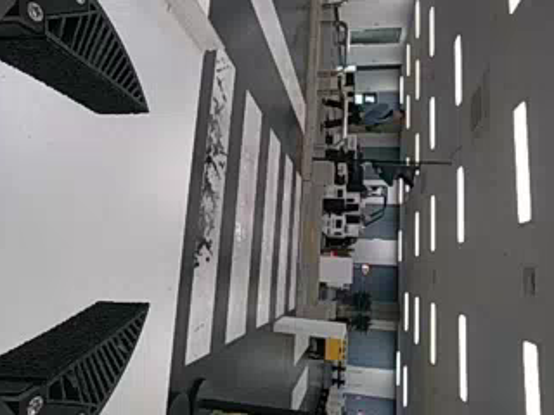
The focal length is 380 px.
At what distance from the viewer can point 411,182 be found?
6.489m

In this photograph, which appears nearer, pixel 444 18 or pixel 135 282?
pixel 135 282

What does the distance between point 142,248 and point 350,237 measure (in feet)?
33.019

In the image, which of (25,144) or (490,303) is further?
(490,303)

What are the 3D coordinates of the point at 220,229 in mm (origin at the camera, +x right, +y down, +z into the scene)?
(-433, 167, 2902)

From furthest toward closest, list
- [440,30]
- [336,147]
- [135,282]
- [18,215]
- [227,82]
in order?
1. [440,30]
2. [336,147]
3. [227,82]
4. [135,282]
5. [18,215]

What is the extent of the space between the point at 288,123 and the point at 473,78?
3.050 metres

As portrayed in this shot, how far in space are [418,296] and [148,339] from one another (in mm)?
10493

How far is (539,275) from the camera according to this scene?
3.428 m

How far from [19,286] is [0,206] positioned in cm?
7.7

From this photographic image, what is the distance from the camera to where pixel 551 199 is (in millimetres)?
3273

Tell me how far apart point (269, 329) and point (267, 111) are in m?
2.597

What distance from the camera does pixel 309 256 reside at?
288.30 inches

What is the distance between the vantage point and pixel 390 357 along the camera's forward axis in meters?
12.887

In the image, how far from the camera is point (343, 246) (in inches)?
404.78

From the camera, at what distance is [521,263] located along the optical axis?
379.6cm

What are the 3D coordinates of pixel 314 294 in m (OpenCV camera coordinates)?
(0.756, 1.784, 7.664)

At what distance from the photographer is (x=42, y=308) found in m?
0.378

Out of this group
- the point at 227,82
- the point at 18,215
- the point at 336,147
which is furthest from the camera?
the point at 336,147

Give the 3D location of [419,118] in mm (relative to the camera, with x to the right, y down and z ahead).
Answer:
(3976, -2486, 10398)

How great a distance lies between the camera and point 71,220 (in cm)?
41.4

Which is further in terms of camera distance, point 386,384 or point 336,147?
point 386,384

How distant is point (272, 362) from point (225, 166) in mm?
2957
